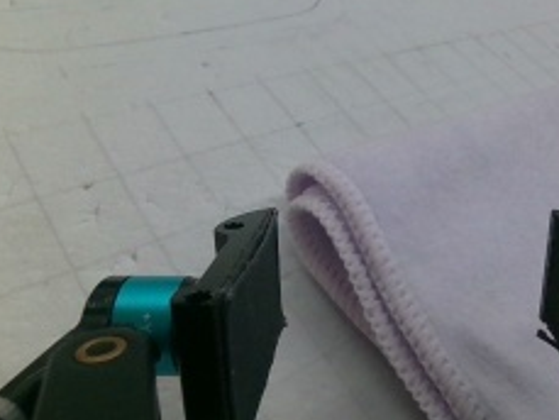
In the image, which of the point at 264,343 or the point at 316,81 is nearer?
the point at 264,343

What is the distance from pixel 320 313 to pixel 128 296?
63 millimetres

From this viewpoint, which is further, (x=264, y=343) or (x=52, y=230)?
(x=52, y=230)

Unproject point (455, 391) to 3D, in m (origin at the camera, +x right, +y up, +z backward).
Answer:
(0.034, -0.035, -0.097)

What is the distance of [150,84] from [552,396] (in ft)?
0.48

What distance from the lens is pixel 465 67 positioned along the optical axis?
223mm

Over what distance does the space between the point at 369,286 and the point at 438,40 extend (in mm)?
161

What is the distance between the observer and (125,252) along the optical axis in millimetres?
136

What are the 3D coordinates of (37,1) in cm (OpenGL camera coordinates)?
(-8.1, 7.1, -19.6)

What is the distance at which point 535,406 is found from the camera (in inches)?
3.99

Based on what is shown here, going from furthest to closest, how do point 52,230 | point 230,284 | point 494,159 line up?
point 494,159, point 52,230, point 230,284

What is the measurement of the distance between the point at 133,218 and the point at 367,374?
7.1cm

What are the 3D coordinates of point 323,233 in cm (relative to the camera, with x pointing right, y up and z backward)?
(1.1, -0.6, -13.2)

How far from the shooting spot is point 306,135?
0.575 feet

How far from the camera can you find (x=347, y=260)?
11.9 centimetres

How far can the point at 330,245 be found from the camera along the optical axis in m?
0.13

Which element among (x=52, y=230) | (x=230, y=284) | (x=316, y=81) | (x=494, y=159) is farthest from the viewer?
(x=316, y=81)

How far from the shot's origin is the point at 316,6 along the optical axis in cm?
23.1

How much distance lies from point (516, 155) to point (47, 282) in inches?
5.66

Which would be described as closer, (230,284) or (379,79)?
(230,284)

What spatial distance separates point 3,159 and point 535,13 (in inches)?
10.38

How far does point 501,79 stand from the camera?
8.79 inches

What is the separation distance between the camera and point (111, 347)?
0.229ft
